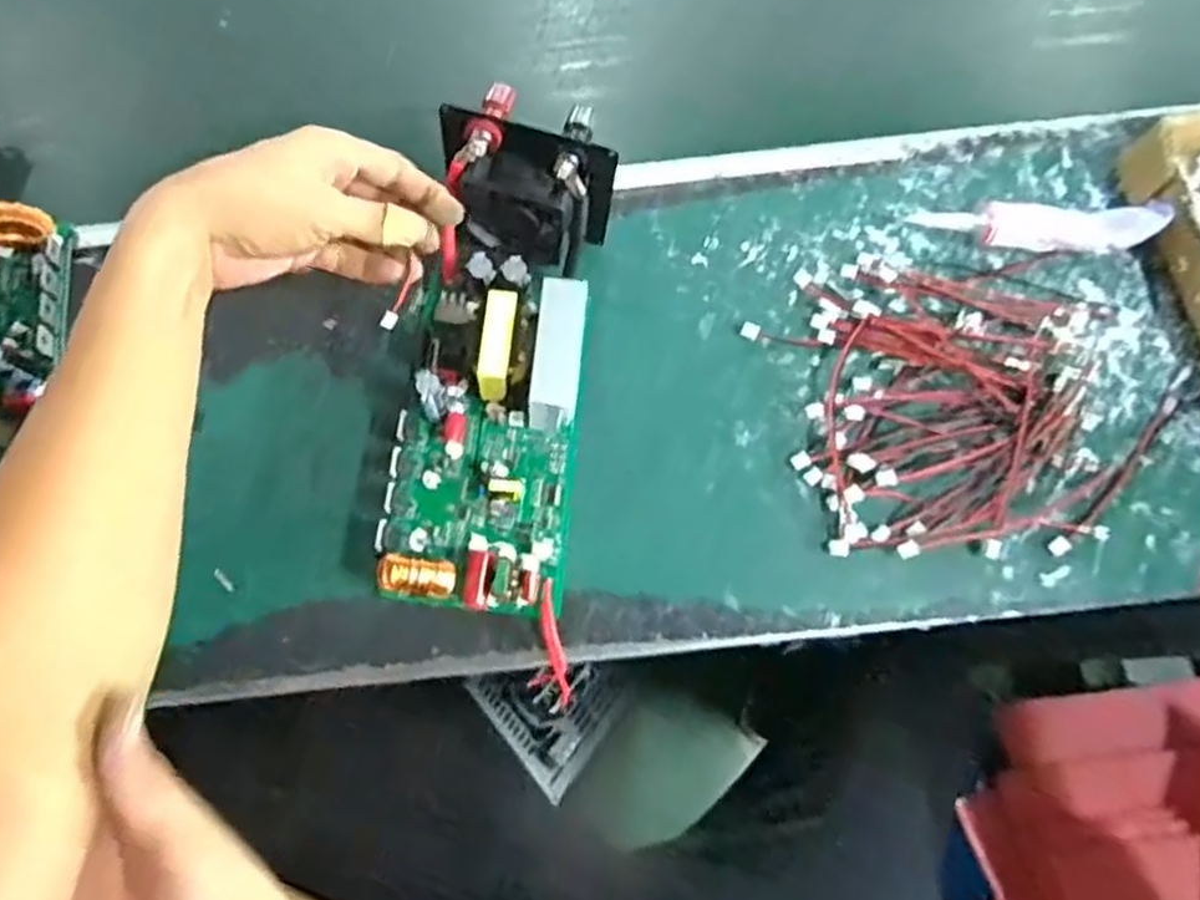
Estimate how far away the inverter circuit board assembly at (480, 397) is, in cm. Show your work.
Edge pixels: (581, 105), (534, 688)
Real span ≈ 31.7 cm
Span in pixels = √((581 - 534)² + (688 - 105)²) = 585 px
Focal length ≈ 820 px
Distance from the camera = focal length · real span / span in pixels = 820 · 31.7 / 585 = 44.4 cm
